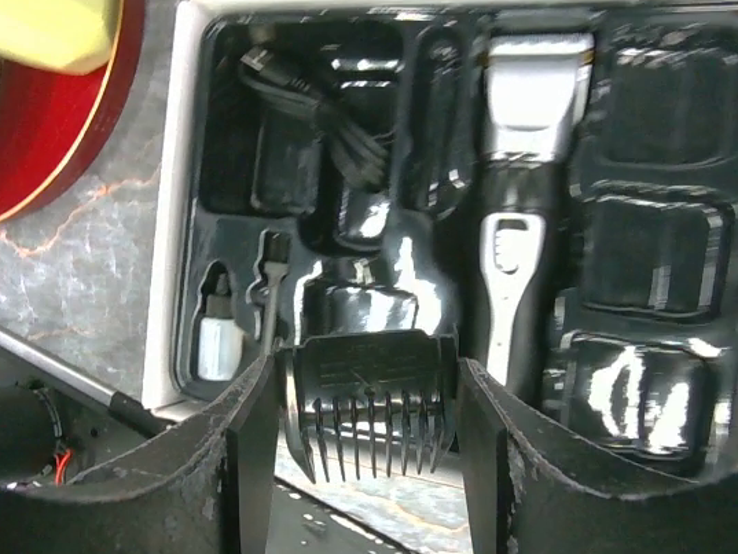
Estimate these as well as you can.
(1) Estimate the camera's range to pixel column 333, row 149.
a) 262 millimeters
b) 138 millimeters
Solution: a
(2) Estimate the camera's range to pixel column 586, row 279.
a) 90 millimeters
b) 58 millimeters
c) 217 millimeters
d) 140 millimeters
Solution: c
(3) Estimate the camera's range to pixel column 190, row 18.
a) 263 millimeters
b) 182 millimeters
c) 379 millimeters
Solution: a
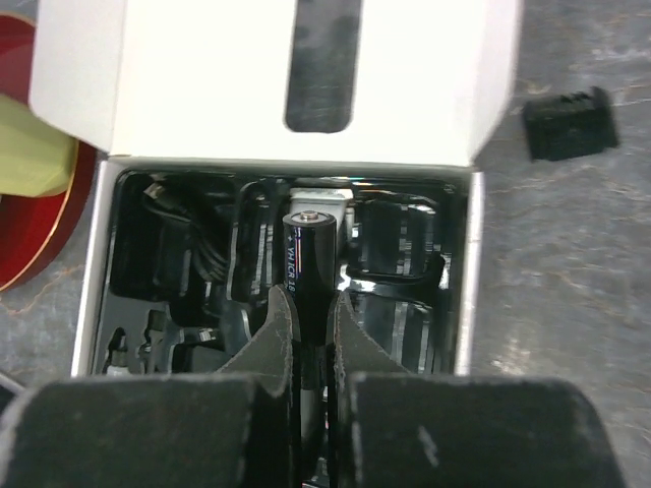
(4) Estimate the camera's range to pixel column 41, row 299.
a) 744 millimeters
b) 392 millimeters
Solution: b
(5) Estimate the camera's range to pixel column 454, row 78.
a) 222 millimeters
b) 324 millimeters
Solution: a
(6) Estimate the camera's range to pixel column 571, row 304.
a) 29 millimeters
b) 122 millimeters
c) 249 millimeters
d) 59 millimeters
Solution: c
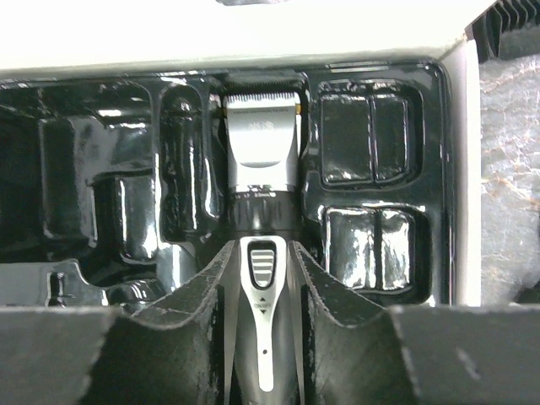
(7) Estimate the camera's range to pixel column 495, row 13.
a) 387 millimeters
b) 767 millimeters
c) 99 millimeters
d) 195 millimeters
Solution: d
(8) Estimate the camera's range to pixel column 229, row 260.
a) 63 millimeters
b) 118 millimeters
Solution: b
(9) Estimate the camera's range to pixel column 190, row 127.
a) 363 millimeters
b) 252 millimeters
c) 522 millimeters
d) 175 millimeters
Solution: d
